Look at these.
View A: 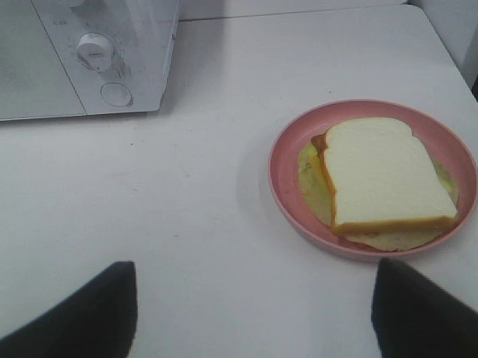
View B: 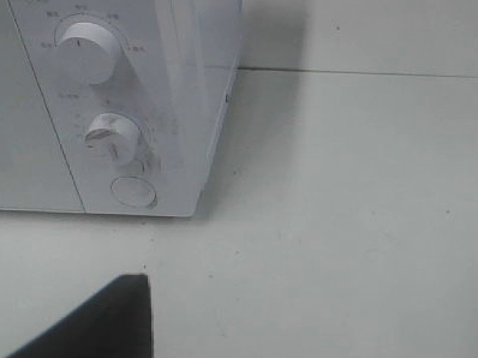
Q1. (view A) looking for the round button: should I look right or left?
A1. left

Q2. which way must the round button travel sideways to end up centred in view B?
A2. right

